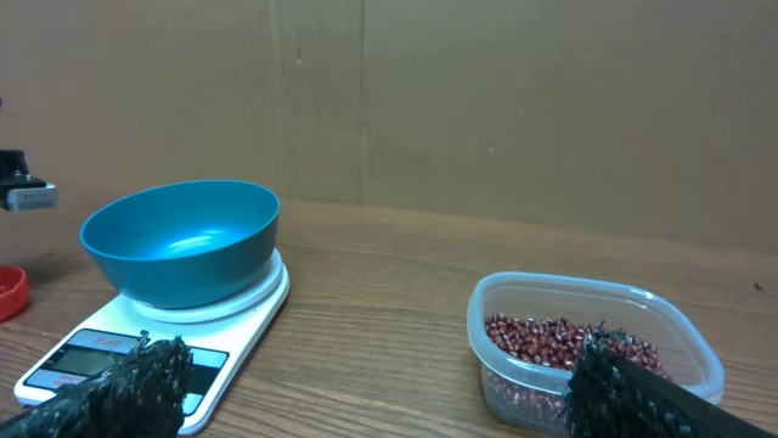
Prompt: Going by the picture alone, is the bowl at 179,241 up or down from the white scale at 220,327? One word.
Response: Up

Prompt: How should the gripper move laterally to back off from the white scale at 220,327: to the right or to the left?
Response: Right

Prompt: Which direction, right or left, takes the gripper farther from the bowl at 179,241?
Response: Right

